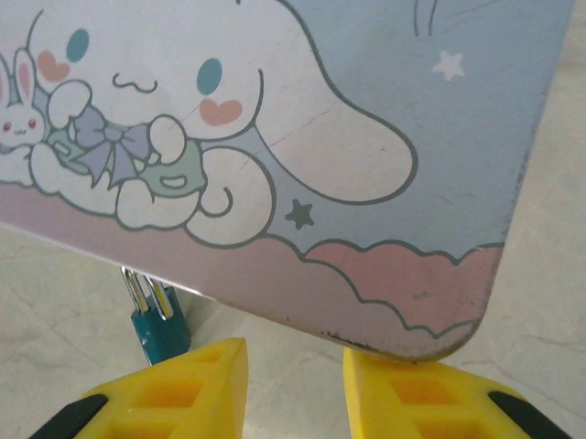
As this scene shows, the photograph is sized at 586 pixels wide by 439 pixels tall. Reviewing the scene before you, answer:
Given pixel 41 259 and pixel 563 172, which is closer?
pixel 563 172

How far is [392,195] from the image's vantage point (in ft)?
0.227

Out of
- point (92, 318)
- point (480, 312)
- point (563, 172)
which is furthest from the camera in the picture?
point (92, 318)

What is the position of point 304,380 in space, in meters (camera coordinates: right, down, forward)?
(0.006, 0.063, 0.142)

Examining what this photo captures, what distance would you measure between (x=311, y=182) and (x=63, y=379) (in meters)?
0.155

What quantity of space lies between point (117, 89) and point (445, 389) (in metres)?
0.093

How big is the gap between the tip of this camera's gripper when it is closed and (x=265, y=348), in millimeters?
56

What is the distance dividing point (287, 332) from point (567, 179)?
0.401 feet

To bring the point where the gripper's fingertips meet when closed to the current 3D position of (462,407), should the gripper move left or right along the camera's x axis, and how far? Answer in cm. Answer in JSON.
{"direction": "right", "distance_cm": 2.7}

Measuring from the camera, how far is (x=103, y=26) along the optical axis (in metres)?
0.082

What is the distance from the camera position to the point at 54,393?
157mm

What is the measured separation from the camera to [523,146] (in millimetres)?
66

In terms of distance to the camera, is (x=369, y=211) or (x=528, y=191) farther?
(x=528, y=191)

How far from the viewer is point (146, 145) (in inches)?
3.11

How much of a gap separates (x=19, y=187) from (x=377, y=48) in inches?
3.38

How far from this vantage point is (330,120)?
7.2 cm

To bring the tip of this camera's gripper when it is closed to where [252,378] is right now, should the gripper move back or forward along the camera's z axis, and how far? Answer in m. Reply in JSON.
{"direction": "forward", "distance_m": 0.052}

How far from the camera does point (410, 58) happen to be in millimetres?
69

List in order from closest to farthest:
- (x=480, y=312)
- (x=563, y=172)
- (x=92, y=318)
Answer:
(x=480, y=312) < (x=563, y=172) < (x=92, y=318)

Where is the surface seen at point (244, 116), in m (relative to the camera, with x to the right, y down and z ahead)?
(-0.009, -0.022, 0.075)

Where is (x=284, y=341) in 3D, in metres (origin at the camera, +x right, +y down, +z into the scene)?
(-0.002, 0.049, 0.145)

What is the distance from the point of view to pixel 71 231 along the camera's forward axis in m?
0.081

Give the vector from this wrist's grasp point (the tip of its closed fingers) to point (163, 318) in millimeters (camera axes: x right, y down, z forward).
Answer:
(-50, 3, 45)

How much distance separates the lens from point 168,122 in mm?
78

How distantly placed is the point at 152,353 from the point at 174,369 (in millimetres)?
70

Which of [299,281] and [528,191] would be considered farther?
[528,191]
